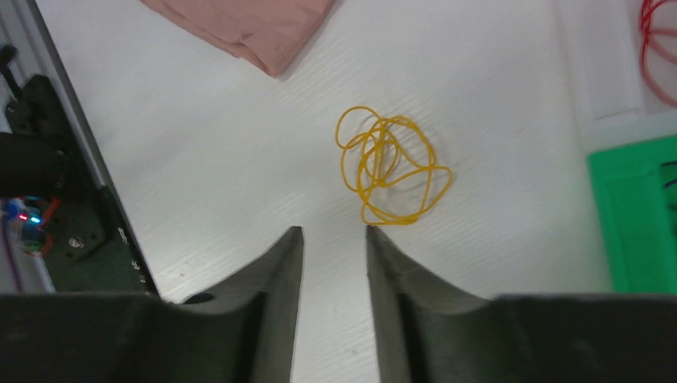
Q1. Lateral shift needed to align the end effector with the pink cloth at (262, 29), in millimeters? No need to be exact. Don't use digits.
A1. Fifty-six millimetres to the left

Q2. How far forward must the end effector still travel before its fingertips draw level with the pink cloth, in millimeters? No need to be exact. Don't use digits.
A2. One hundred eighty-two millimetres

